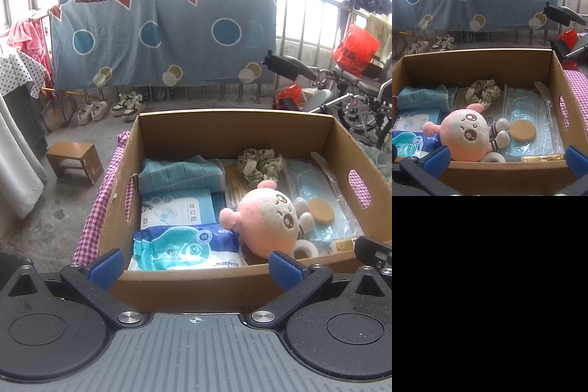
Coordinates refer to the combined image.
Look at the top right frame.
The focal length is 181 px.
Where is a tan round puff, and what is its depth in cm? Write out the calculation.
Location: (522, 130)
Opposite edges: (508, 127), (536, 134)
Size in pixels = sqrt((536 - 508)^2 + (134 - 127)^2) = 29 px
Real size: about 5.3 cm
Depth = focal length * real size / size in pixels = 181 * 5.3 / 29 = 33.1 cm
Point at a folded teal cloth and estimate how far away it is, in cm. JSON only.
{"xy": [423, 97], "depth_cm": 36.4}
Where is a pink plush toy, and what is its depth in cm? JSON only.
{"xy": [466, 132], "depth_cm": 27.5}
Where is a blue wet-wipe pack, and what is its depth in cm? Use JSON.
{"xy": [413, 141], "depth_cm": 29.0}
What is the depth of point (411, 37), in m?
1.740
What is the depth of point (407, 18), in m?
1.523
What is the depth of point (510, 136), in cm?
32.9
